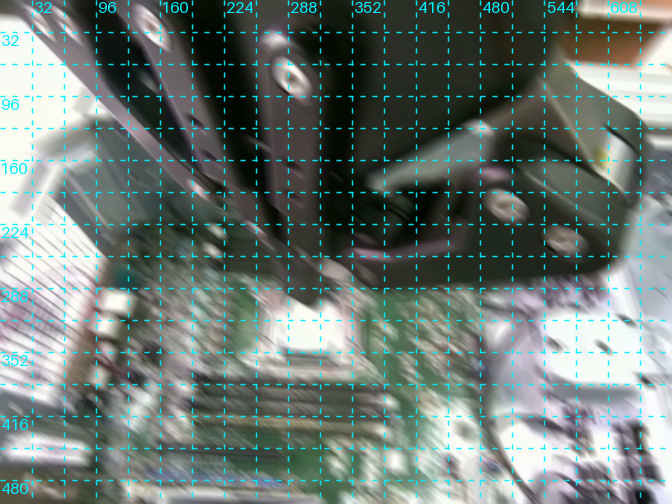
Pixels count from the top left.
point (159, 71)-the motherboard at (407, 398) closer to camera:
point (159, 71)
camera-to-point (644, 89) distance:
55.5 centimeters
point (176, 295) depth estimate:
35.1 centimeters
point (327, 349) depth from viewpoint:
32.9 centimeters
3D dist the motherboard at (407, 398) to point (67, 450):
23.3 centimeters
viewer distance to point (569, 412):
32.3 centimeters
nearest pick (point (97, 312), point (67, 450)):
point (67, 450)
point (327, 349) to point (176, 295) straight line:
13.6 centimeters
